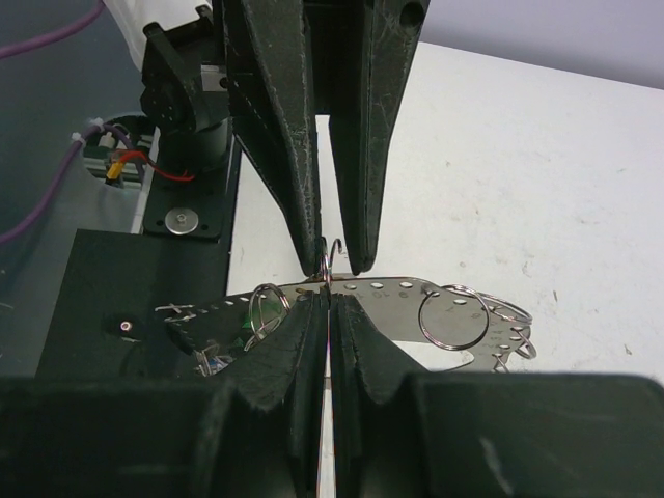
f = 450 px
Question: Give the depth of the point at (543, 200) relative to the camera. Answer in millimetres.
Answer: Approximately 550 mm.

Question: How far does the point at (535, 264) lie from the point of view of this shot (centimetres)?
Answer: Approximately 50.0 cm.

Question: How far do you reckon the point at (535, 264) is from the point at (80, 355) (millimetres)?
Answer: Approximately 455 mm.

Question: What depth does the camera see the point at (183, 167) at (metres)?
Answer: Approximately 0.440 m.

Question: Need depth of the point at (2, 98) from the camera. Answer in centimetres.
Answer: Approximately 44.9 cm.

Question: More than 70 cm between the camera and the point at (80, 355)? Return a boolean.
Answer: False

